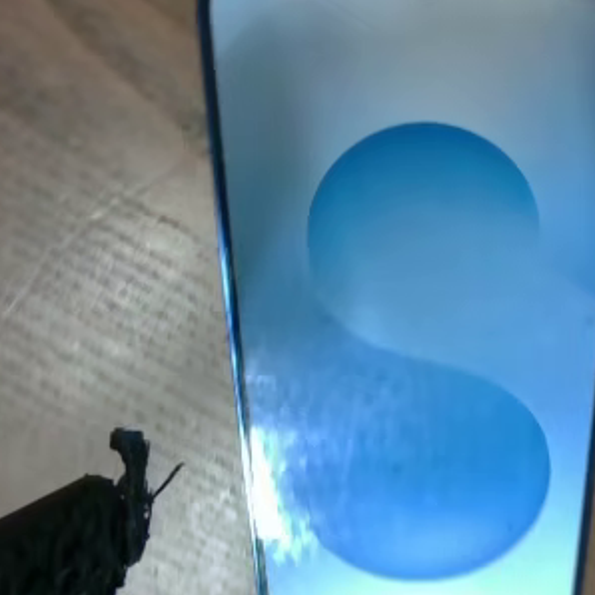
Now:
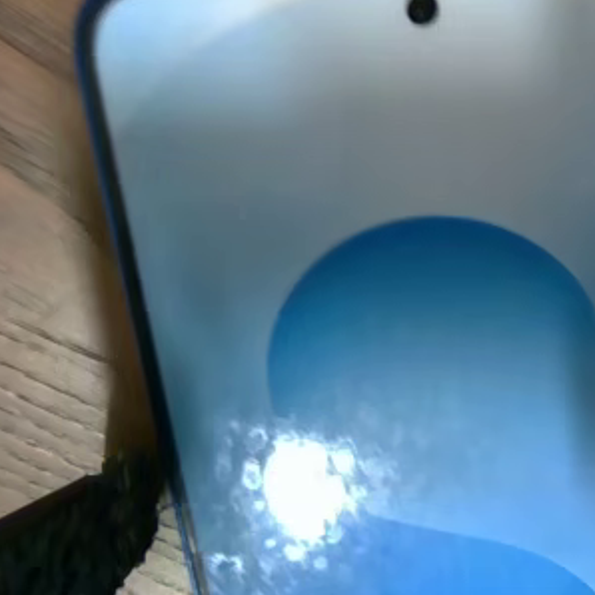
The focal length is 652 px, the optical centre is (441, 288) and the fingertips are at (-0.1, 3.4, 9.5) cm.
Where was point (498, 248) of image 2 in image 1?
[470, 147]
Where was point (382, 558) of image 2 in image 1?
[379, 381]
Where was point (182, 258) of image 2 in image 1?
[255, 145]
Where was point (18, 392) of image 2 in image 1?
[114, 251]
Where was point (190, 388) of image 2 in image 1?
[249, 242]
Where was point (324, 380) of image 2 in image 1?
[346, 239]
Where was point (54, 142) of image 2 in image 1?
[164, 65]
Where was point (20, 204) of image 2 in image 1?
[135, 108]
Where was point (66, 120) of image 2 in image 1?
[175, 50]
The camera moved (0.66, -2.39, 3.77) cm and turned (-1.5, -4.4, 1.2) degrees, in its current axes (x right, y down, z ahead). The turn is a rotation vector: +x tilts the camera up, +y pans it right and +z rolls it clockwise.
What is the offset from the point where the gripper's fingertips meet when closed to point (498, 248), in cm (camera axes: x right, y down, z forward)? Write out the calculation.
Same point in image 1: (470, 147)
Lens distortion: small
Without the rotation = (470, 147) rotated by (1.5, 4.4, -1.2) degrees = (518, 127)
Shift in y = 127 - 248 = -121 px
Pixels from centre = 127 - 288 = -161 px
Depth = (focal length * move down - pixels from centre * move ahead) / shift = (652 * (-2.39) - (-161) * 3.77) / (-121) = (-1558.28 - (-606.97)) / (-121) = -951.31 / (-121) = 7.9 cm
Right of the camera = (x - centre x) * depth / focal length = (498 - 441) * 7.9 / 652 = 0.7 cm
Down from the camera = (y - centre y) * depth / focal length = (248 - 288) * 7.9 / 652 = -0.5 cm
Offset = (right, down, depth) - fingertips = (0.7, -0.5, 7.9) - (-0.1, 3.4, 9.5) = (0.8, -3.9, -1.6) cm
Between the fingers? no
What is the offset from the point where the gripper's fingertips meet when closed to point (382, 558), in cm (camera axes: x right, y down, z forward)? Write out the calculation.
Same point in image 1: (379, 381)
Lens distortion: small
Without the rotation = (379, 381) rotated by (1.5, 4.4, -1.2) degrees = (431, 364)
Shift in y = 364 - 558 = -194 px
Pixels from centre = 364 - 288 = 76 px
Depth = (focal length * move down - pixels from centre * move ahead) / shift = (652 * (-2.39) - 76 * 3.77) / (-194) = (-1558.28 - 286.52) / (-194) = -1844.8 / (-194) = 9.5 cm
Right of the camera = (x - centre x) * depth / focal length = (382 - 441) * 9.5 / 652 = -0.9 cm
Down from the camera = (y - centre y) * depth / focal length = (558 - 288) * 9.5 / 652 = 3.9 cm
Offset = (right, down, depth) - fingertips = (-0.9, 3.9, 9.5) - (-0.1, 3.4, 9.5) = (-0.8, 0.5, 0.0) cm
Between the fingers? yes
